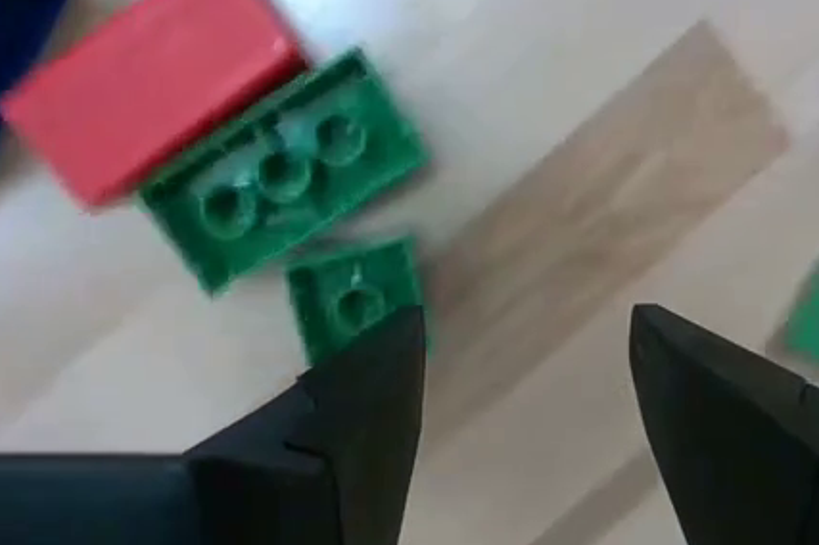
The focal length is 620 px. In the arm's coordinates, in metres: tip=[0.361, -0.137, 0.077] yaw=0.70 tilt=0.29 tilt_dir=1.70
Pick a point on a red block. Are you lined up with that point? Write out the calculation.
Red block: pixel (154, 75)
Going straight down, the gripper lands at: (461, 269)
Offset right in the image ≈ -0.071 m
Offset up in the image ≈ 0.049 m
Image right, in the arm's axes = (cos(yaw), sin(yaw)) = (cos(0.70), sin(0.70)) = (0.765, 0.644)
Image up, in the arm's axes = (-sin(yaw), cos(yaw)) = (-0.644, 0.765)
Move = offset right · image right + offset up · image up = -0.071 · (0.765, 0.644) + 0.049 · (-0.644, 0.765) = (-0.086, -0.008) m
Target = tip + move = (0.361, -0.137) + (-0.086, -0.008) = (0.275, -0.145) m
Length of the move = √((-0.086)² + (-0.008)²) = 0.086 m
Lined up (within 0.02 m)? 0.086 ≥ 0.02, so no
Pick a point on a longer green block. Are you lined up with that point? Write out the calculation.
Longer green block: pixel (286, 167)
Going straight down, the gripper lands at: (461, 269)
Offset right in the image ≈ -0.045 m
Offset up in the image ≈ 0.029 m
Image right, in the arm's axes = (cos(yaw), sin(yaw)) = (cos(0.70), sin(0.70)) = (0.765, 0.644)
Image up, in the arm's axes = (-sin(yaw), cos(yaw)) = (-0.644, 0.765)
Move = offset right · image right + offset up · image up = -0.045 · (0.765, 0.644) + 0.029 · (-0.644, 0.765) = (-0.053, -0.007) m
Target = tip + move = (0.361, -0.137) + (-0.053, -0.007) = (0.308, -0.144) m
Length of the move = √((-0.053)² + (-0.007)²) = 0.053 m
Lined up (within 0.02 m)? 0.053 ≥ 0.02, so no
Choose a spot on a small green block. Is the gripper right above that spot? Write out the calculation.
Small green block: pixel (355, 294)
Going straight down, the gripper lands at: (461, 269)
Offset right in the image ≈ -0.029 m
Offset up in the image ≈ -0.005 m
Image right, in the arm's axes = (cos(yaw), sin(yaw)) = (cos(0.70), sin(0.70)) = (0.765, 0.644)
Image up, in the arm's axes = (-sin(yaw), cos(yaw)) = (-0.644, 0.765)
Move = offset right · image right + offset up · image up = -0.029 · (0.765, 0.644) + (-0.005) · (-0.644, 0.765) = (-0.019, -0.023) m
Target = tip + move = (0.361, -0.137) + (-0.019, -0.023) = (0.342, -0.160) m
Length of the move = √((-0.019)² + (-0.023)²) = 0.030 m
Lined up (within 0.02 m)? 0.030 ≥ 0.02, so no
